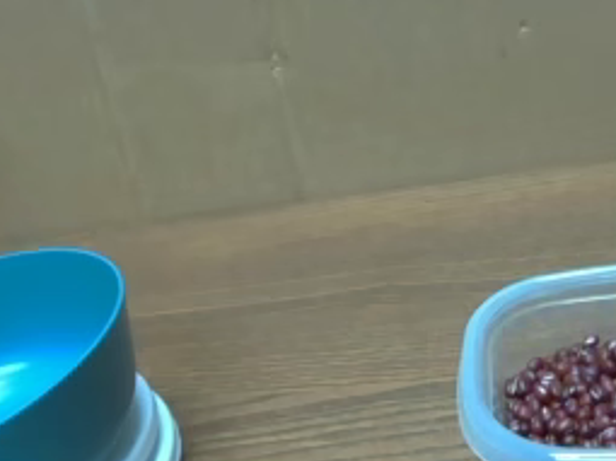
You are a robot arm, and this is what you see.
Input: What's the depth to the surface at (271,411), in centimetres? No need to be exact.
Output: approx. 42 cm
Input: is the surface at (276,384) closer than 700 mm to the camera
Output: yes
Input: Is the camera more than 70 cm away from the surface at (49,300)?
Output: no
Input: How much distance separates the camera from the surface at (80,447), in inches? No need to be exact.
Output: approx. 12 in
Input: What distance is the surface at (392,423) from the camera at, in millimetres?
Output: approx. 385 mm
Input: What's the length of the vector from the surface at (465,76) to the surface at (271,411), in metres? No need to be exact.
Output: approx. 0.30 m
